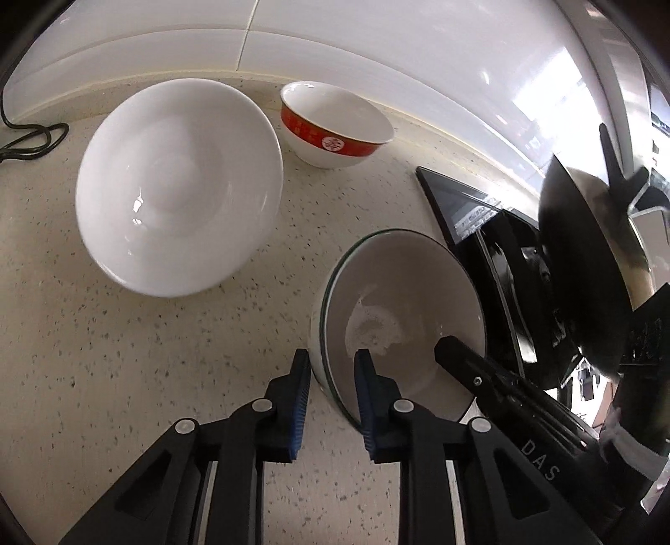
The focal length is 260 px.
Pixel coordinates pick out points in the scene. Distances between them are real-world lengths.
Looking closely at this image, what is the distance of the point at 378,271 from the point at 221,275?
0.287ft

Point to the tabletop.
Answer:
(105, 336)

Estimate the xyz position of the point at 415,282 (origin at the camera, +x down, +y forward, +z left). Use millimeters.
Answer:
(-3, 146, -49)

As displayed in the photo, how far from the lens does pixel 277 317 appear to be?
0.157m

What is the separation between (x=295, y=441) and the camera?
65mm

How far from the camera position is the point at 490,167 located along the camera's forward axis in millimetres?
446

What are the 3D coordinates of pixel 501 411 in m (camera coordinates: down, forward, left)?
(0.061, 0.096, -0.083)

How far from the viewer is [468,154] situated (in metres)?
0.409

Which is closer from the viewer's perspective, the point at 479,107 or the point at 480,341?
the point at 480,341

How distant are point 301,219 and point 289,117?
0.094m

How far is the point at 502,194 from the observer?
0.451 metres

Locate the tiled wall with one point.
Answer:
(377, 50)

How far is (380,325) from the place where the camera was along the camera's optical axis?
0.147 metres

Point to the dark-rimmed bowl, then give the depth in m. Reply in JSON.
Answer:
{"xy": [402, 319], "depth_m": 0.149}

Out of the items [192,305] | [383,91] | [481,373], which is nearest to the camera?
[481,373]

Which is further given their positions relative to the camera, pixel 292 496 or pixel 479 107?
pixel 479 107

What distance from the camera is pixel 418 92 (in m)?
0.293

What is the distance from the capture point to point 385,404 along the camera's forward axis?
3.04 inches

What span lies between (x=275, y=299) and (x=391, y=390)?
0.100 metres

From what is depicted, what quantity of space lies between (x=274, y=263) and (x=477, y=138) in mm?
479
